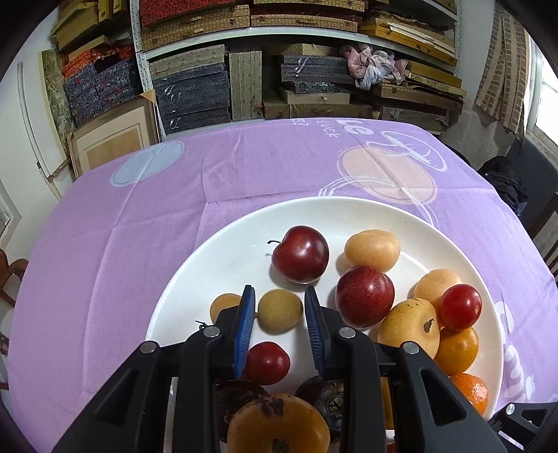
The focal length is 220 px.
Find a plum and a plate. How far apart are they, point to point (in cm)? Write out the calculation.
Plum: pixel (300, 253), depth ~ 13.9 cm
Plate: pixel (223, 258), depth ~ 15.5 cm
Difference in the image plane ~ 5.6 cm
Depth difference = 15.5 - 13.9 = 1.6 cm
Straight-line distance = sqrt(difference in the image plane**2 + depth difference**2) = sqrt(5.6**2 + 1.6**2) = 5.8 cm
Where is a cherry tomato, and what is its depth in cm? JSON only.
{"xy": [267, 362], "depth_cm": 10.3}
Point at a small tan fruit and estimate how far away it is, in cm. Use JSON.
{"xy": [279, 309], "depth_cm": 12.4}
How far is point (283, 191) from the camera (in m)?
0.25
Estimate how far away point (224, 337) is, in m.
0.08
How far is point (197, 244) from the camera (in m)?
0.20
